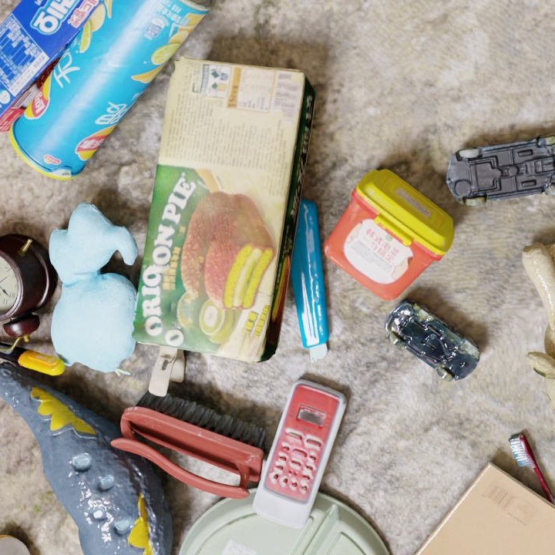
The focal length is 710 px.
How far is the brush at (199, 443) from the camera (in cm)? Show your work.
Edges: (121, 417), (261, 470)
Actual size parallel to the image plane ≈ 14.3 cm
Size in pixels = √((261 − 121)² + (470 − 417)²) = 150 px
Depth = focal length × actual size / size in pixels = 710 × 14.3 / 150 = 67.7 cm
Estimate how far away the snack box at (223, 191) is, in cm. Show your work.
Edges: (246, 65), (202, 353)
Actual size parallel to the image plane ≈ 24.6 cm
Size in pixels = √((246 − 202)² + (353 − 65)²) = 291 px
Depth = focal length × actual size / size in pixels = 710 × 24.6 / 291 = 60.0 cm
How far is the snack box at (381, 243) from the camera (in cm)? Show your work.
Edges: (353, 190), (442, 257)
Actual size parallel to the image plane ≈ 9.4 cm
Size in pixels = √((442 − 353)² + (257 − 190)²) = 111 px
Depth = focal length × actual size / size in pixels = 710 × 9.4 / 111 = 60.1 cm
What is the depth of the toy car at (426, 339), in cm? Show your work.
Edges: (390, 312), (472, 371)
Actual size parallel to the image plane ≈ 9.0 cm
Size in pixels = √((472 − 390)² + (371 − 312)²) = 101 px
Depth = focal length × actual size / size in pixels = 710 × 9.0 / 101 = 63.3 cm
